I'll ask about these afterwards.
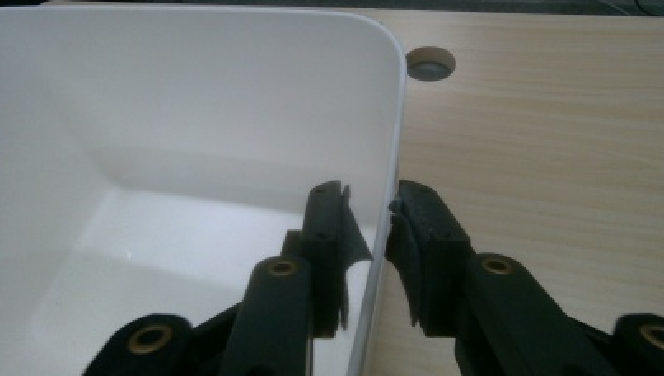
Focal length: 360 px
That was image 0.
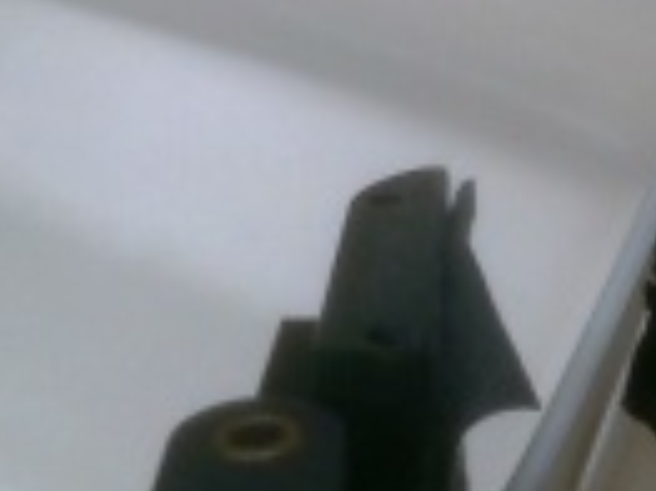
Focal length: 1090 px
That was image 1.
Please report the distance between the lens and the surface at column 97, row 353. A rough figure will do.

255 millimetres

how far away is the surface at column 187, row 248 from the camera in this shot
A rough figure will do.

265 millimetres

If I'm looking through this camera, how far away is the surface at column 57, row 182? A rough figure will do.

280 millimetres

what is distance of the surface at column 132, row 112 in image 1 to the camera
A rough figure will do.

287 millimetres

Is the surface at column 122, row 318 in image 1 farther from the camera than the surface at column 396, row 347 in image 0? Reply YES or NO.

YES

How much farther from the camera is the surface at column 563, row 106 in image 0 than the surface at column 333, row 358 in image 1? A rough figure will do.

213 millimetres

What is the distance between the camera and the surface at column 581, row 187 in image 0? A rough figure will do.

252 millimetres

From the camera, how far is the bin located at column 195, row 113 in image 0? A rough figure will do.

238 millimetres

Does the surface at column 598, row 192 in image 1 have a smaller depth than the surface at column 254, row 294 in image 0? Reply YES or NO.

NO

